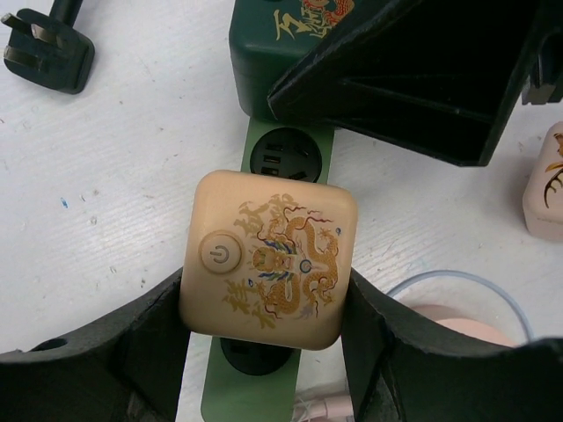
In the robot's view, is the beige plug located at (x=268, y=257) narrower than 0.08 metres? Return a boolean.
True
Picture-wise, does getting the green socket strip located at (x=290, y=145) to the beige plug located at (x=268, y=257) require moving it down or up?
Down.
